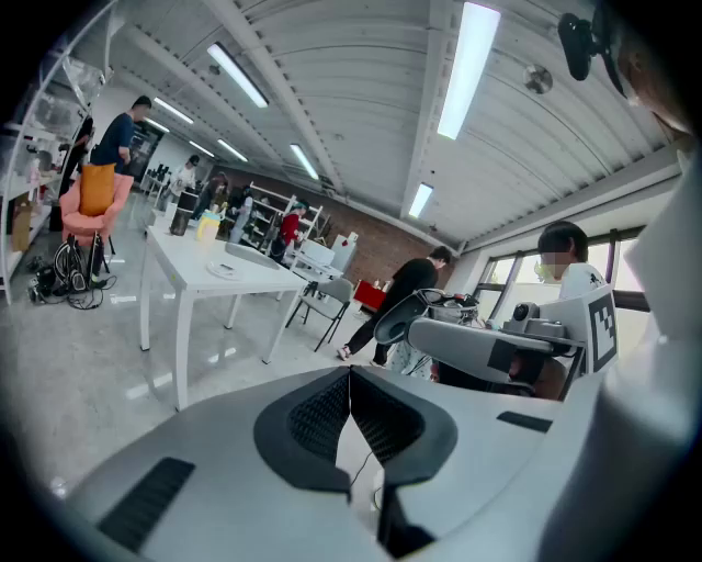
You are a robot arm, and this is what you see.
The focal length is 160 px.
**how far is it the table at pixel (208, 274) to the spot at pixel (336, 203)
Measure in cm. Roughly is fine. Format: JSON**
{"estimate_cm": 397}

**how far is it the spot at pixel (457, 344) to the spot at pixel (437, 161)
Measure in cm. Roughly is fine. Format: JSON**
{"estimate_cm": 260}

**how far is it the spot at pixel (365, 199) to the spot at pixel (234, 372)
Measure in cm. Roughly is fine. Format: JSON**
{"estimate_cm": 410}

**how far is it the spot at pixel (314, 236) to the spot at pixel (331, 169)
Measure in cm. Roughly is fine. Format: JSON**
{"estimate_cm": 158}

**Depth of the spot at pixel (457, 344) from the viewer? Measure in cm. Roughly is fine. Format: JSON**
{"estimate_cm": 10}

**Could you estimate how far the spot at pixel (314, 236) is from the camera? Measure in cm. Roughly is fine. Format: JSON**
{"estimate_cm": 393}

